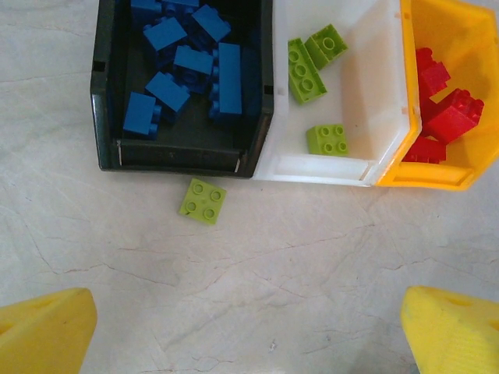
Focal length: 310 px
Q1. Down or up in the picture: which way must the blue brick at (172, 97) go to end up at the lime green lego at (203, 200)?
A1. down

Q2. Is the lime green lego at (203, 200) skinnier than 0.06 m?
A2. Yep

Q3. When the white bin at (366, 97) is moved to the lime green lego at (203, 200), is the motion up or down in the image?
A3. down

